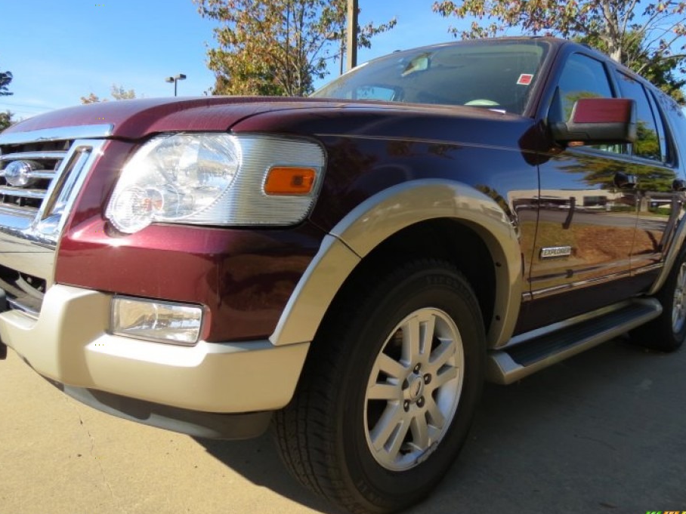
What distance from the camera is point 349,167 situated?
1721 millimetres

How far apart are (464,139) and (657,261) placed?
2.57 metres

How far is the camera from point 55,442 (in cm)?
245

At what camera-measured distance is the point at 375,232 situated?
1757mm

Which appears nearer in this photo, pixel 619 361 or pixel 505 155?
pixel 505 155

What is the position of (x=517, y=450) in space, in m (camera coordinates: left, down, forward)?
(-0.81, 0.90, 2.66)

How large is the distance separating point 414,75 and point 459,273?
1.53 m

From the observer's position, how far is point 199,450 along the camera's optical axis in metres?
2.48

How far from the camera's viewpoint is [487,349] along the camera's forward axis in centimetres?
251

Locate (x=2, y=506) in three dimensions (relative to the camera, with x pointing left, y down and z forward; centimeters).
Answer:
(120, 88, 199)

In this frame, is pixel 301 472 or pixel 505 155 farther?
pixel 505 155

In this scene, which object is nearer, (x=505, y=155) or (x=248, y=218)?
(x=248, y=218)

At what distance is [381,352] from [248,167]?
771mm

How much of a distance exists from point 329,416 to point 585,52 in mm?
2610

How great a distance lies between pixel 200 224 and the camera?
155 centimetres

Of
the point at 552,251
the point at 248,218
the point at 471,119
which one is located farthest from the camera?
the point at 552,251

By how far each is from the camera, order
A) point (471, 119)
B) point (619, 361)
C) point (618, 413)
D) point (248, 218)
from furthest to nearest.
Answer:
point (619, 361) → point (618, 413) → point (471, 119) → point (248, 218)

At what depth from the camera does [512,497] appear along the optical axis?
2.26 m

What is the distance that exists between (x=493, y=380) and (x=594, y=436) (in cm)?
81

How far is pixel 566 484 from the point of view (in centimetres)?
238

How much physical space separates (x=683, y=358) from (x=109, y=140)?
444 cm

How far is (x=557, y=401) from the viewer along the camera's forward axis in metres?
3.31

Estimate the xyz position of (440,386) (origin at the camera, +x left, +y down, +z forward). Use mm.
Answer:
(-378, 507, 2234)
